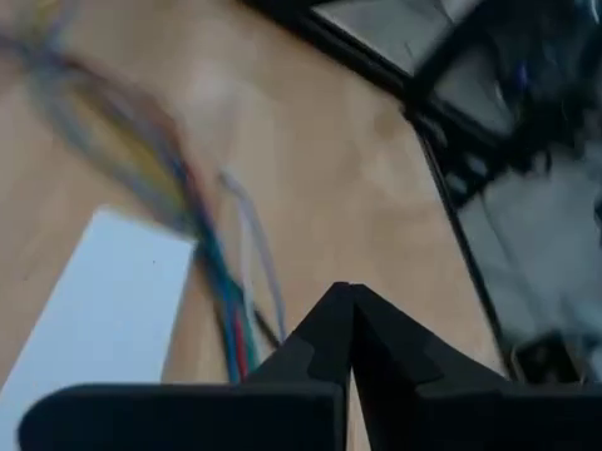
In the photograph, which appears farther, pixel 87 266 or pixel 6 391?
pixel 87 266

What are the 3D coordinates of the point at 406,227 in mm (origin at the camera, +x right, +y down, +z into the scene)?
(98, 2, 372)

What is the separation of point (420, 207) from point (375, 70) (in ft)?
0.828

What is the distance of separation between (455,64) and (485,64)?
60mm

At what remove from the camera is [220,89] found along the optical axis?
0.346m

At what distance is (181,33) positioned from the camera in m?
0.370

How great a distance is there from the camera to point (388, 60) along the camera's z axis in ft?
1.923

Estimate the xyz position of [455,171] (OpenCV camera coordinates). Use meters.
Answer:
(0.265, -0.093, 0.684)

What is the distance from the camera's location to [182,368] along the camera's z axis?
0.595 ft

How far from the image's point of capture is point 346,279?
0.280 meters

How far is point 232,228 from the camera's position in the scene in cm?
25.3

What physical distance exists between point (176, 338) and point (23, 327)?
0.059 metres

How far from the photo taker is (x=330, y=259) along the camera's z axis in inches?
11.16

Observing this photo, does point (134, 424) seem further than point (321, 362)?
No

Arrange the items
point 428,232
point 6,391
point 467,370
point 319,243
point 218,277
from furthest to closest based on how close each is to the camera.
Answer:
point 428,232 > point 319,243 > point 218,277 > point 6,391 > point 467,370

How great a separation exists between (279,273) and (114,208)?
99mm

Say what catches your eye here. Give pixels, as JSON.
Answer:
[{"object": "cables", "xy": [213, 271]}]

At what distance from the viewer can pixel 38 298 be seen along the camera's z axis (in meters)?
0.169
